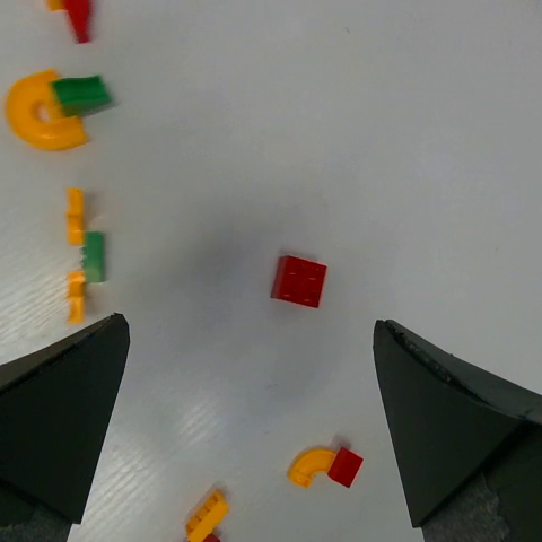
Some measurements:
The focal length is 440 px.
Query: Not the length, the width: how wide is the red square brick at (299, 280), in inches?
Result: 1.4 inches
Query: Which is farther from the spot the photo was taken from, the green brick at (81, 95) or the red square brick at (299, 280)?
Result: the red square brick
